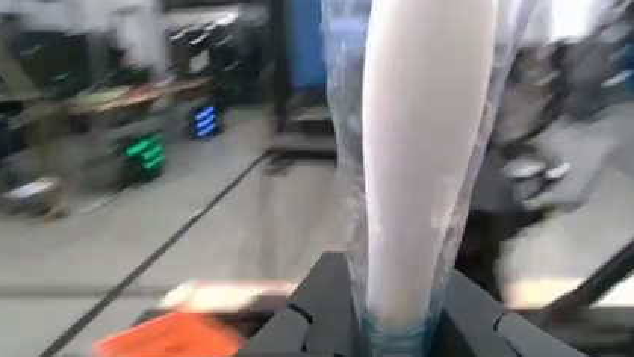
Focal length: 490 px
I'm trying to figure out if pixel (474, 99) or pixel (170, 31) is closer to the camera. Which?
Answer:
pixel (474, 99)
How far does pixel (76, 5) sit from pixel (138, 23) (feet)?
Answer:
1.8
Camera distance of pixel (138, 23) (feet)?
Answer:
15.8
In this photo, does pixel (279, 241) lie less than 16 feet from the point the shot was taken from?
Answer:
Yes.
How far back from the wrapped white stick near (418, 114) is pixel (233, 82) along the optical axis (feet)?
Answer:
16.9
What is the depth value of pixel (206, 173) (feet)?
Answer:
15.8
How far away from the viewer does pixel (76, 5) sit (feet)?
Answer:
15.0
